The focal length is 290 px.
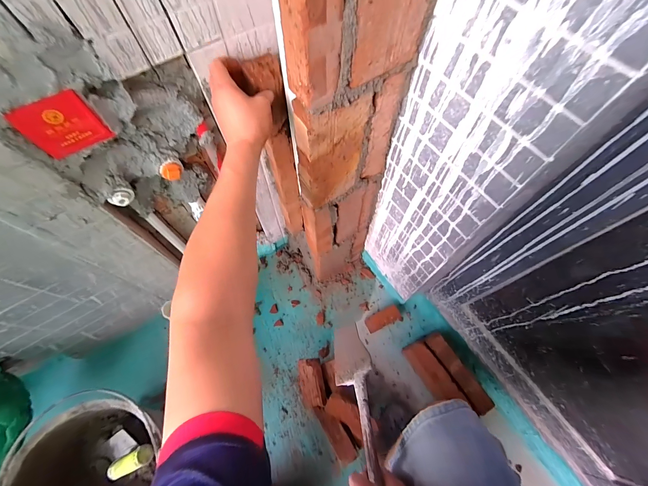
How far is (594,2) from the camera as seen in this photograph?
0.229 m

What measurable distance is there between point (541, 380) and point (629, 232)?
45.2 centimetres

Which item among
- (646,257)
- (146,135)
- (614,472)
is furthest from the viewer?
(614,472)

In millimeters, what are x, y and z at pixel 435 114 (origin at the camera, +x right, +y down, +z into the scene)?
(161, -184, 420)

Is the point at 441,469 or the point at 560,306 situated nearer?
the point at 441,469

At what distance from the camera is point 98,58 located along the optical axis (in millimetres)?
350

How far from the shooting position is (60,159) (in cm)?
41.3

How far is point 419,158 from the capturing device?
0.501m

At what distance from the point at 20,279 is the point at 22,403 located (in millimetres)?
390

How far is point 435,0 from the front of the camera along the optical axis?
1.090 ft

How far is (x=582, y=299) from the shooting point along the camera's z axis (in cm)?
47.1

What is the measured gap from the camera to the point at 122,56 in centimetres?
36.0

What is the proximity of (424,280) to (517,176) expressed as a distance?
0.394 meters

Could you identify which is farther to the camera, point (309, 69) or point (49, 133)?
point (49, 133)

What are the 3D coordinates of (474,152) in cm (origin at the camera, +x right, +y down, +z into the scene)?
(20.5, -12.3, 39.8)

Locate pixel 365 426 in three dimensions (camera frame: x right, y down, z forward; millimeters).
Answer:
(63, 278, 442)

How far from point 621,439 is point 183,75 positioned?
40.16 inches

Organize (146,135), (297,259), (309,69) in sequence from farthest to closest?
(297,259)
(146,135)
(309,69)

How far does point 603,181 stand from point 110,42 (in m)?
0.607

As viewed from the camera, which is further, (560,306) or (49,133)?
(560,306)

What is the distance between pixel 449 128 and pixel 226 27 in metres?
0.341

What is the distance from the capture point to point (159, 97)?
0.444 meters

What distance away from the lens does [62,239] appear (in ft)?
1.651
